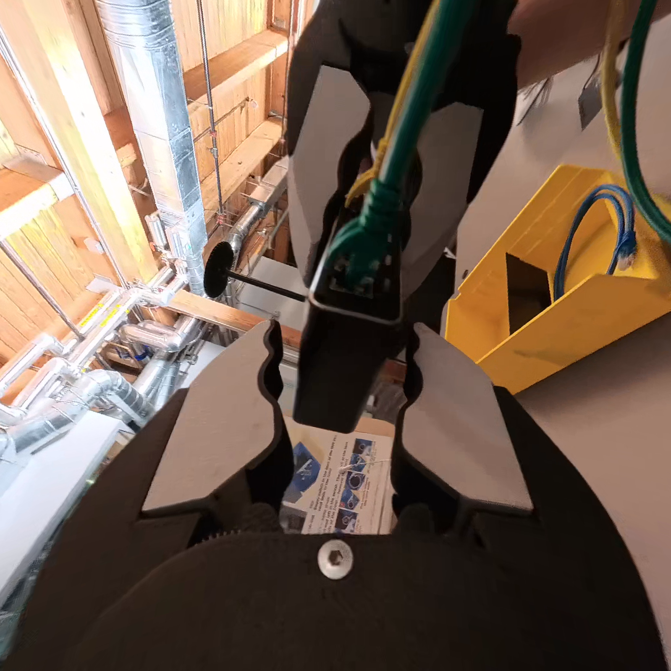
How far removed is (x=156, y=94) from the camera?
213.3 cm

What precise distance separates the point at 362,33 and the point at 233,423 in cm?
16.2

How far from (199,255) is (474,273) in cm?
345.1

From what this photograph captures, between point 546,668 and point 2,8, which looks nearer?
point 546,668

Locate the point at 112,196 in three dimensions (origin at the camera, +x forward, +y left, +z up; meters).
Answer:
(2.412, 1.669, 1.040)

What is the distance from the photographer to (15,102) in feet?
6.54

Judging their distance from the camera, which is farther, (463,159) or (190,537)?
(463,159)

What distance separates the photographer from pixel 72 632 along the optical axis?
45 millimetres

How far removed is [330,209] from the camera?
0.451ft

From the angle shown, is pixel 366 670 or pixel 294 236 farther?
pixel 294 236

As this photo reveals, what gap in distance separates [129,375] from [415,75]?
479.6cm

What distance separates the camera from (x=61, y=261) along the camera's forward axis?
282.4cm

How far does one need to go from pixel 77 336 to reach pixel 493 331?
10.615 feet

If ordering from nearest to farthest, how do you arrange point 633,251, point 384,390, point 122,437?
1. point 633,251
2. point 122,437
3. point 384,390

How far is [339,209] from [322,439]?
0.47m

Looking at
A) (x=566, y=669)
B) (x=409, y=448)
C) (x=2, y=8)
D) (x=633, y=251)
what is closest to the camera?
(x=566, y=669)

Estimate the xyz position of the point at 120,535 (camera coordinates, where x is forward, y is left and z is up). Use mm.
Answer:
(57, 39, -37)

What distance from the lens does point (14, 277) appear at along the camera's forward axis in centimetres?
249.1

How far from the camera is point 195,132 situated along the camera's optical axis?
13.107 feet

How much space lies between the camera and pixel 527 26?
0.20 metres

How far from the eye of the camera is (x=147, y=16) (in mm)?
1876

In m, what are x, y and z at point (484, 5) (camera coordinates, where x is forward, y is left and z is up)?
(0.130, -0.062, 0.137)

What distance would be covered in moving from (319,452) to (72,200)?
10.138 ft
